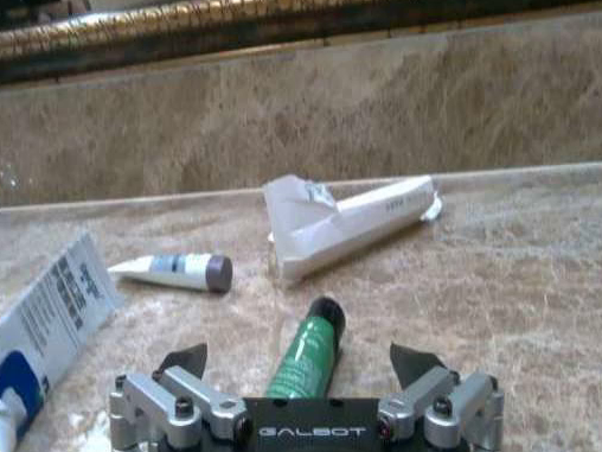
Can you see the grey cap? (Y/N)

Y

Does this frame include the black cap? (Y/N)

Y

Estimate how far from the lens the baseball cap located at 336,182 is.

There isn't a baseball cap in this view.

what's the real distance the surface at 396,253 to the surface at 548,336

Measured in 3D, the distance from the surface at 396,253 to the surface at 548,336 is 12.2 cm.

